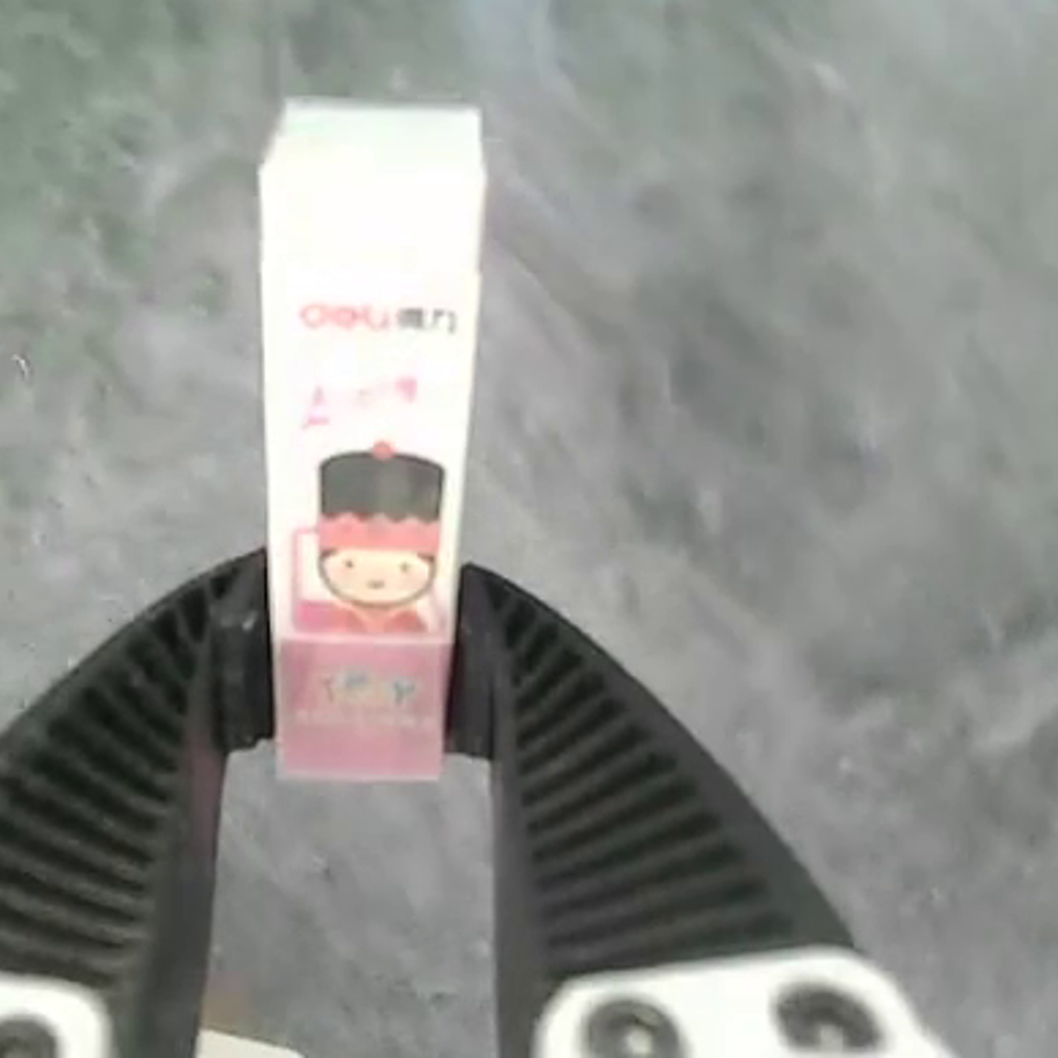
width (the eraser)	0.018 m
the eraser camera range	0.105 m
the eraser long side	0.068 m
